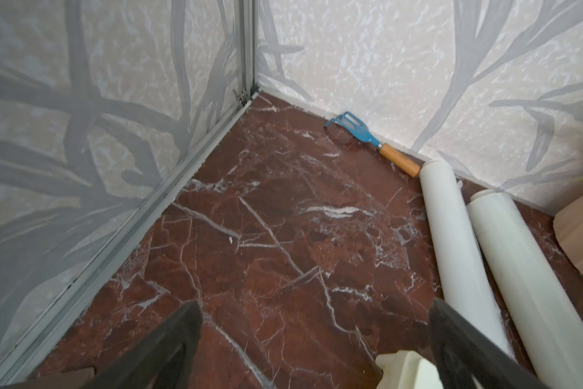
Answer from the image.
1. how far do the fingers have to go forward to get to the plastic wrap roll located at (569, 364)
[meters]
Something like 0.08m.
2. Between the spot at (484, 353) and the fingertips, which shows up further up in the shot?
In the shot, the fingertips appear further up.
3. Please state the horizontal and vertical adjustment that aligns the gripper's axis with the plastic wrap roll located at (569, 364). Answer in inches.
Go 11in right and 8in down.
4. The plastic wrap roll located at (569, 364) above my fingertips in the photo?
No.
